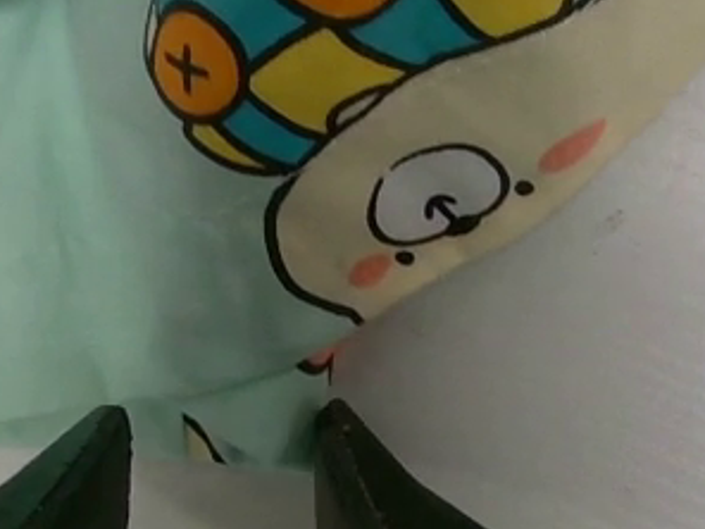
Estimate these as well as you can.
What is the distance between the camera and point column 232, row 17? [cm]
Roughly 11.0 centimeters
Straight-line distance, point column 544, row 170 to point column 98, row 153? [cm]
Roughly 6.9 centimeters
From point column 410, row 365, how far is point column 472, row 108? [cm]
Roughly 4.3 centimeters
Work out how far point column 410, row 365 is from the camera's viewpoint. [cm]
Roughly 14.4 centimeters
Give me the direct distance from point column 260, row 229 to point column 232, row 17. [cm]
Roughly 3.3 centimeters
